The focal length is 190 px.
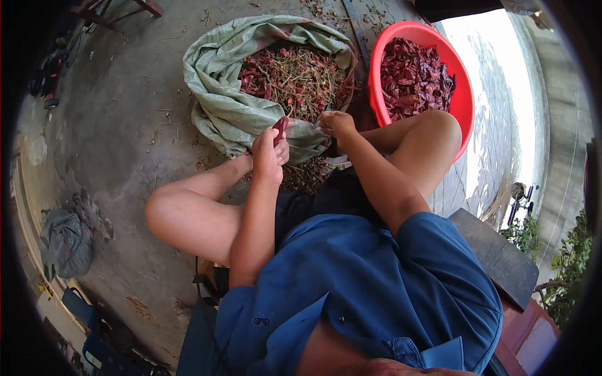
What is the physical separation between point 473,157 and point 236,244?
174.0 centimetres

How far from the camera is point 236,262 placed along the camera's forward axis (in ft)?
1.159

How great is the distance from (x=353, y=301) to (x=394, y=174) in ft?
0.846

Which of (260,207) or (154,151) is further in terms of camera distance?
(154,151)

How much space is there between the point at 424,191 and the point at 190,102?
0.874 m

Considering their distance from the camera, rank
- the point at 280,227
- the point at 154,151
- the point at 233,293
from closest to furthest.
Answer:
the point at 233,293 → the point at 280,227 → the point at 154,151

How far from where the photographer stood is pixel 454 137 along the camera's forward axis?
350mm

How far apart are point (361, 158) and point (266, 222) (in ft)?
0.793

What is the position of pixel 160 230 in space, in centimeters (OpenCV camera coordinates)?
(-29.5, 8.9, 30.1)

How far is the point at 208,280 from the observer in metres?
0.560

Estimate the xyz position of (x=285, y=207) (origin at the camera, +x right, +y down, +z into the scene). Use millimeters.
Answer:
(-51, 54, 489)

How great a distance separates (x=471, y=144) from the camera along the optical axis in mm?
1060

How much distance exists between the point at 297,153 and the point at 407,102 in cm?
48.7

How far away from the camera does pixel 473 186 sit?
3.983 ft

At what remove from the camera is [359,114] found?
0.771 m

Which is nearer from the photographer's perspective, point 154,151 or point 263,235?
point 263,235

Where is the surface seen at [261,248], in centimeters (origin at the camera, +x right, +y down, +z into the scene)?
(-8.8, 12.6, 36.7)

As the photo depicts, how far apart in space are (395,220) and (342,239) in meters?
0.110

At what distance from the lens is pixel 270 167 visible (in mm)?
357

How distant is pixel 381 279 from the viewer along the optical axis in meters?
0.211

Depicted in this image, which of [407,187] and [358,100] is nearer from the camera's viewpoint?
[407,187]

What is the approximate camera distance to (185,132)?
26.68 inches

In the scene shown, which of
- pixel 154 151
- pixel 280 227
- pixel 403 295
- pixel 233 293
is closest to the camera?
pixel 403 295
